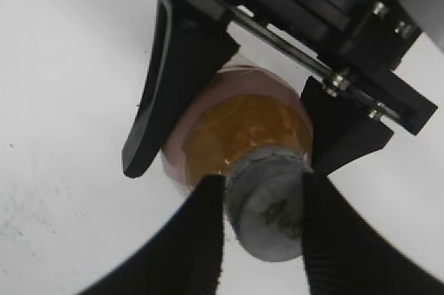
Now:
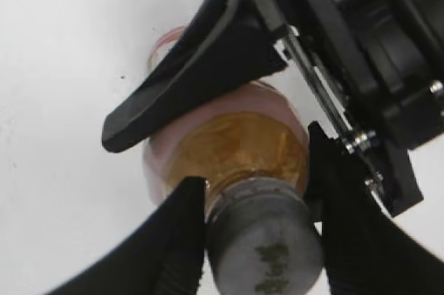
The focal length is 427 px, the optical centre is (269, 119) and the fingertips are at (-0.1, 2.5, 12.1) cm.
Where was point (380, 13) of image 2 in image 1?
out of view
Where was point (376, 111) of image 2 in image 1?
[336, 52]
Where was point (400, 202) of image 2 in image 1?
[416, 118]
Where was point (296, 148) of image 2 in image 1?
[285, 111]
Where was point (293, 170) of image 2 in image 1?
[289, 131]
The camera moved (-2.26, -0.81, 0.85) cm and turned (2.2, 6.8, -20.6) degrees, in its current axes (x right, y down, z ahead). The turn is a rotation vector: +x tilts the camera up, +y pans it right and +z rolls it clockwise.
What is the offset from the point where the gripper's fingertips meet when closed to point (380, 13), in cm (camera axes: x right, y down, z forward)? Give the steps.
Match in image 1: out of view, so can't triangulate
Estimated depth ≈ 13.0 cm
Right of the camera = (x − centre x) × depth / focal length = (380 − 269) × 13.0 / 427 = 3.4 cm
Down from the camera = (y − centre y) × depth / focal length = (13 − 119) × 13.0 / 427 = -3.2 cm
Offset = (right, down, depth) − fingertips = (3.4, -3.2, 13.0) − (-0.1, 2.5, 12.1) = (3.5, -5.7, 0.9) cm
If I closed now, would that point be between the fingertips? no
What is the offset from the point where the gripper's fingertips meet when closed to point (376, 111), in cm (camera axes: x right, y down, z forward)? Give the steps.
Match in image 1: (336, 52)
Lens distortion: small
With the camera's turn undone = (336, 52) rotated by (-2.2, -6.8, 20.6) degrees = (302, 88)
Disparity in x = 302 − 376 = -74 px
Pixels from centre = 302 − 269 = 33 px
Depth = (focal length × move right − pixels from centre × move ahead) / disparity = (427 × (-2.26) − 33 × 0.85) / (-74) = (-965.02 − 28.05) / (-74) = -993.07 / (-74) = 13.4 cm
Right of the camera = (x − centre x) × depth / focal length = (376 − 269) × 13.4 / 427 = 3.4 cm
Down from the camera = (y − centre y) × depth / focal length = (111 − 119) × 13.4 / 427 = -0.3 cm
Offset = (right, down, depth) − fingertips = (3.4, -0.3, 13.4) − (-0.1, 2.5, 12.1) = (3.5, -2.8, 1.3) cm
If I closed now, would that point be between the fingertips? no
